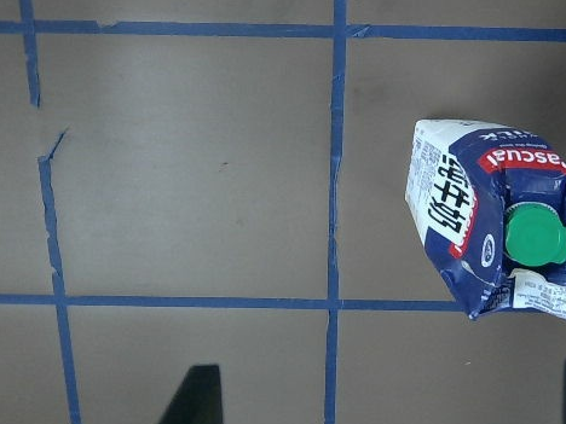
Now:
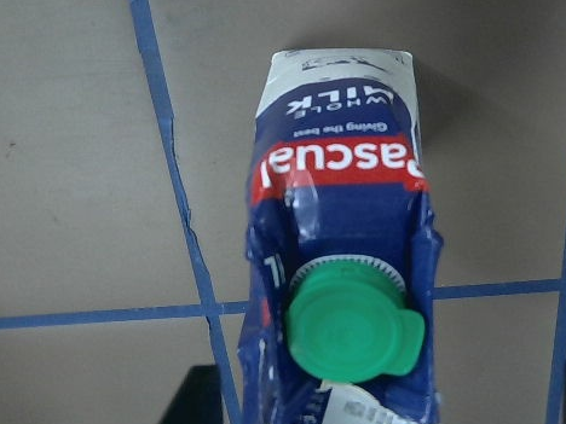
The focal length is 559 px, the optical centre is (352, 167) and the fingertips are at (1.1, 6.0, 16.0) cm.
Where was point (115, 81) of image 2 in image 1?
[308, 128]
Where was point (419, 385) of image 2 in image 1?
out of view
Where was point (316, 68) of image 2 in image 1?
[475, 124]
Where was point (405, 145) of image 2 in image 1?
[558, 155]
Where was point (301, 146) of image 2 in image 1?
[508, 150]
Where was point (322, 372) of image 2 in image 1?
[520, 259]
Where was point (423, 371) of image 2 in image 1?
out of view
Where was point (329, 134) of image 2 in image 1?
[519, 147]
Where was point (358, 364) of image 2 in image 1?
[539, 255]
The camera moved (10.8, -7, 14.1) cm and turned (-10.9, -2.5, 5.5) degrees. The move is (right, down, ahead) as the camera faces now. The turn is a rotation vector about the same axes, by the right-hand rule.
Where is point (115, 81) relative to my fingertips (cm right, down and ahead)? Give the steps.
Match in image 1: (308, 128)
Lens distortion: small
Without the rotation = (308, 128) rotated by (10.9, 2.5, -5.5) degrees = (323, 22)
Shift in x = 323 - 115 = 208 px
Pixels from centre = 323 - 352 = -29 px
Depth = (focal length × move right - pixels from centre × move ahead) / shift = (559 × 10.8 - (-29) × 14.1) / 208 = (6037.2 - (-408.9)) / 208 = 6446.1 / 208 = 31.0 cm
Right of the camera = (x - centre x) × depth / focal length = (115 - 352) × 31.0 / 559 = -13.1 cm
Down from the camera = (y - centre y) × depth / focal length = (81 - 167) × 31.0 / 559 = -4.8 cm
From the fingertips = (right, down, depth) - fingertips = (-13.1, -4.8, 31.0) - (1.1, 6.0, 16.0) = (-14.2, -10.8, 15.0) cm
Between the fingers? no
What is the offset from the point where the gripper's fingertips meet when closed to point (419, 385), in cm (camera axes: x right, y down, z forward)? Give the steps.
Match in image 1: out of view, so can't triangulate
Depth by eye ≈ 14.4 cm
Right of the camera = (x - centre x) × depth / focal length = (419 - 352) × 14.4 / 559 = 1.7 cm
Down from the camera = (y - centre y) × depth / focal length = (385 - 167) × 14.4 / 559 = 5.6 cm
From the fingertips = (right, down, depth) - fingertips = (1.7, 5.6, 14.4) - (1.1, 6.0, 16.0) = (0.6, -0.4, -1.6) cm
Between the fingers? yes
